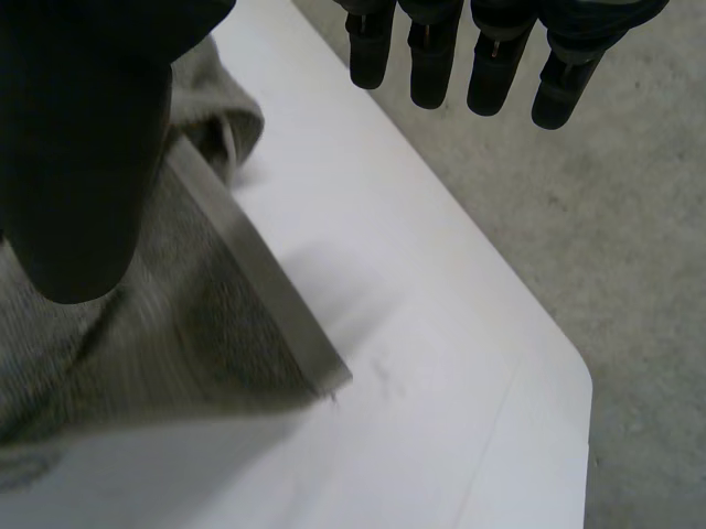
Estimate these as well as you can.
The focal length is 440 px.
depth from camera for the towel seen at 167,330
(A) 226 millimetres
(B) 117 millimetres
A
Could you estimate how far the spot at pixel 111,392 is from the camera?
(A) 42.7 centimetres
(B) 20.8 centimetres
B
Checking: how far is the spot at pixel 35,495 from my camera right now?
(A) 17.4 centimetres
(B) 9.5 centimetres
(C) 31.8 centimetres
A
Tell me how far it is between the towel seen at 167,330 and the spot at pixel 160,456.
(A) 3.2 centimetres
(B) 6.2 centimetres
B
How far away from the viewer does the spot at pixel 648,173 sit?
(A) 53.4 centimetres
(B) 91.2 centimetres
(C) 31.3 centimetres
A
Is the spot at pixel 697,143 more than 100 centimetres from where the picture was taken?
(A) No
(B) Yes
A
